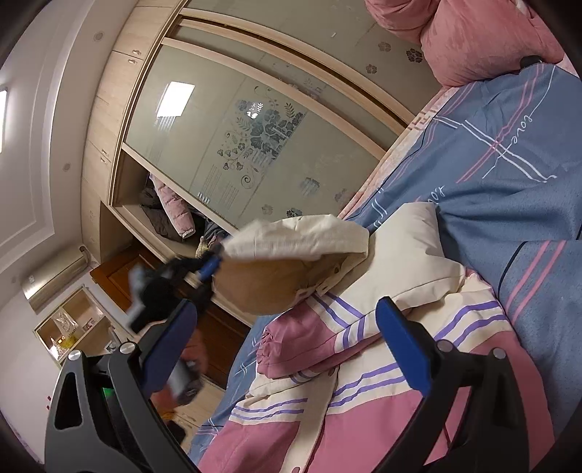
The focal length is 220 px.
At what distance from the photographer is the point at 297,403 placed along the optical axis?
283 mm

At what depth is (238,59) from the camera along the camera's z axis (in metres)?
0.83

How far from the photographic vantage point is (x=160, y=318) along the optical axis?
9.03 inches

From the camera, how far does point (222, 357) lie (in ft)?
6.47

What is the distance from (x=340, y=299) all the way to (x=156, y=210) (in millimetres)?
1683

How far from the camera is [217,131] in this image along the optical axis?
100.5 cm

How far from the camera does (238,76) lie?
2.801 feet

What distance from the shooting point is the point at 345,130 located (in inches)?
34.17

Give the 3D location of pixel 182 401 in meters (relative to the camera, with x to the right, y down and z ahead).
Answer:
(-0.111, 0.173, 0.167)

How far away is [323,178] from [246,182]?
0.38 meters

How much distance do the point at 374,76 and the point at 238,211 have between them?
955mm

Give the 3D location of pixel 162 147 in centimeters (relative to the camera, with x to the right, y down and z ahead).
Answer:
(-74.9, -53.2, 111.1)

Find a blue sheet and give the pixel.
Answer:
(509, 164)

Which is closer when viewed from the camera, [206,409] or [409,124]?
[409,124]

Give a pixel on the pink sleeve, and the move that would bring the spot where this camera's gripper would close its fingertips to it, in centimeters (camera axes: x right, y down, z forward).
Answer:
(291, 346), offset (0.4, 13.6, 19.5)

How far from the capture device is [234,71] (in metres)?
0.85

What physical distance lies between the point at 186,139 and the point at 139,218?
0.91 meters

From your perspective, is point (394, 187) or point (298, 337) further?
point (394, 187)

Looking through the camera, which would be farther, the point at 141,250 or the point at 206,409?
the point at 141,250
